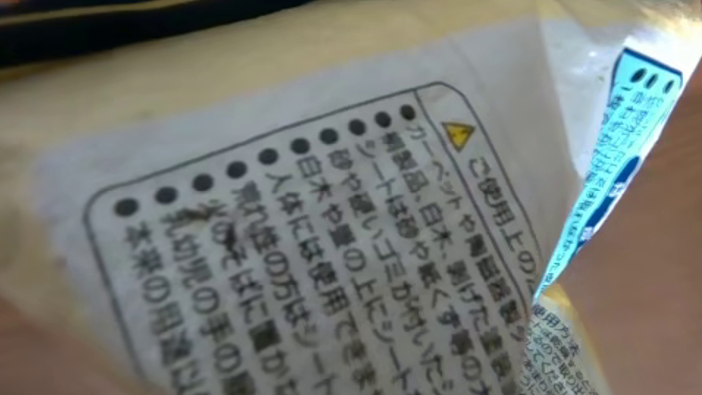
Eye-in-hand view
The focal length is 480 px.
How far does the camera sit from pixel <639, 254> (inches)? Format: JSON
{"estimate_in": 8.2}
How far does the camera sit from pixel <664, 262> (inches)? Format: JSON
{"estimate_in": 8.4}
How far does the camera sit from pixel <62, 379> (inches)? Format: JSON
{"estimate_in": 7.3}
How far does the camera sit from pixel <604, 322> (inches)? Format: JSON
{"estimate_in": 8.6}
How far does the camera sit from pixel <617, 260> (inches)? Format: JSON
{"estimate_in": 8.2}
